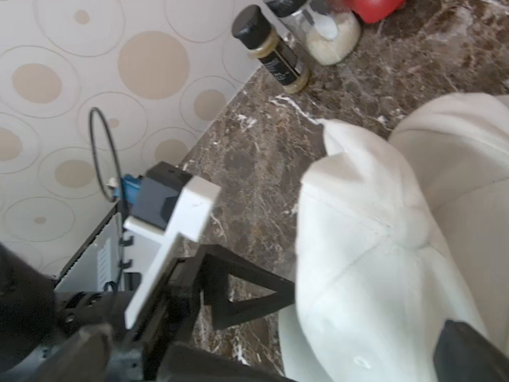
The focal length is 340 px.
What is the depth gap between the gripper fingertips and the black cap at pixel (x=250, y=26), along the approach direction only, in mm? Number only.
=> 313
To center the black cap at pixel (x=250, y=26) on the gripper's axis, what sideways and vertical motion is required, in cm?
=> left: 2.8, up: 3.0
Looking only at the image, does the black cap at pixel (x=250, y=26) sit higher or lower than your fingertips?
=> higher
